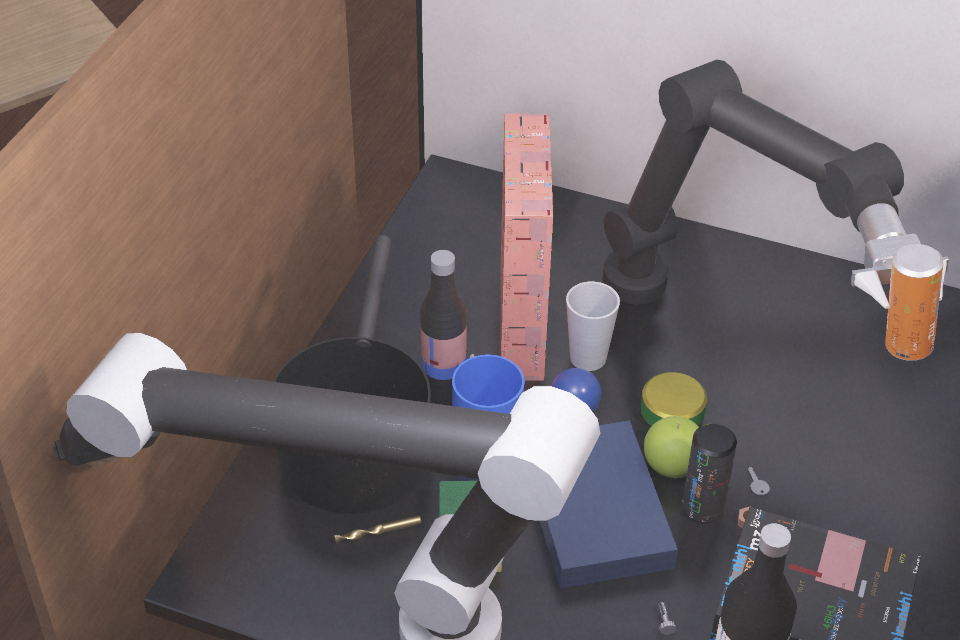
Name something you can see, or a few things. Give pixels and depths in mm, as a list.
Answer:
- cup (591, 323): 2101 mm
- bottle (442, 326): 2040 mm

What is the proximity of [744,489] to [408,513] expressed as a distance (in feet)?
1.403

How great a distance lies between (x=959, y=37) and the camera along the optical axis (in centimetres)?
203.3

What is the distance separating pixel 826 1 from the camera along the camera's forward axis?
2.068 meters

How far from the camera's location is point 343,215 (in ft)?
8.608

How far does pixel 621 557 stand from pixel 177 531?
2.404 ft

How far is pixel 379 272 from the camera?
2.119 m

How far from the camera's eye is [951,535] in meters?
1.987

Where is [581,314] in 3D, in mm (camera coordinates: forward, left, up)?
(2172, -138, 7)

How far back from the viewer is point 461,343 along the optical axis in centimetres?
207.8

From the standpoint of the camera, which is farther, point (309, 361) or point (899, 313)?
point (309, 361)

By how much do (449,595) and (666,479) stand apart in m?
0.421

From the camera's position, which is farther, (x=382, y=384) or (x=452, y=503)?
(x=382, y=384)

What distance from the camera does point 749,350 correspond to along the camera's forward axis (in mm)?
2209

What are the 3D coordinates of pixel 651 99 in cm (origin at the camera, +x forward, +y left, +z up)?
(227.6, -24.4, 31.3)

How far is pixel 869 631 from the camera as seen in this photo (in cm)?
181.4

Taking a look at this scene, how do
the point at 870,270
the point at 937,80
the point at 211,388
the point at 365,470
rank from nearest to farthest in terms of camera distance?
1. the point at 211,388
2. the point at 870,270
3. the point at 365,470
4. the point at 937,80

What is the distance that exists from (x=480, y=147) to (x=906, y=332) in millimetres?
887
